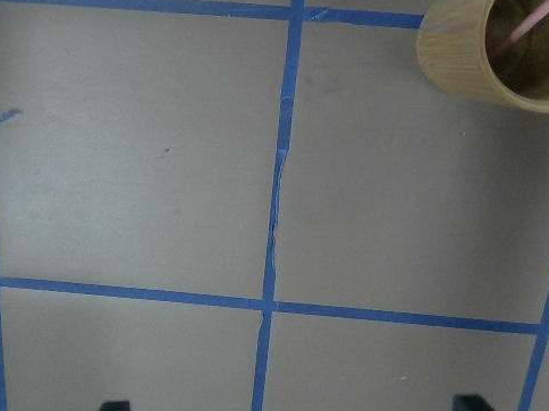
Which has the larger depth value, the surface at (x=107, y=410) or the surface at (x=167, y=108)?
The surface at (x=167, y=108).
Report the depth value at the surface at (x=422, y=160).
424 mm.
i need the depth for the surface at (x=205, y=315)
463 mm.
